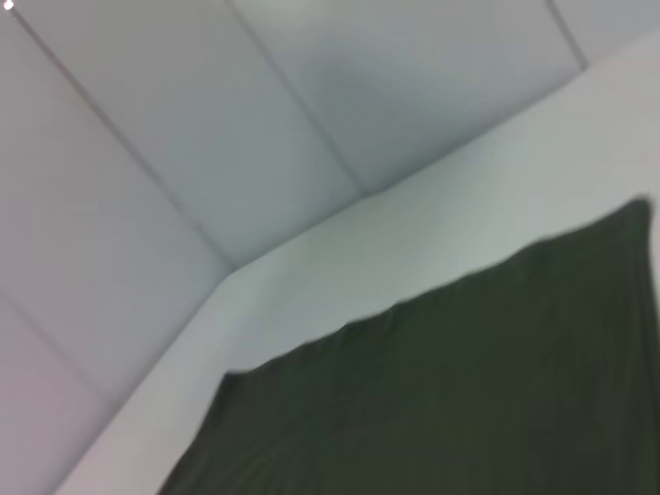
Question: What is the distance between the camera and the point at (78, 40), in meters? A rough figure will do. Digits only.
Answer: 1.10

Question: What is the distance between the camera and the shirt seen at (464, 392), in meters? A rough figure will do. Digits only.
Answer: 0.47

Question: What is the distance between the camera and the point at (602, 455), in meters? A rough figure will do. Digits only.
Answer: 0.34

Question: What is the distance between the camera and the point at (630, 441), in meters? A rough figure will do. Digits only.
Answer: 0.34

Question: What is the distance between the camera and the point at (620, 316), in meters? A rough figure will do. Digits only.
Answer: 0.42

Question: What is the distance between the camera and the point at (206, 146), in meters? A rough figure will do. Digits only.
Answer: 1.13

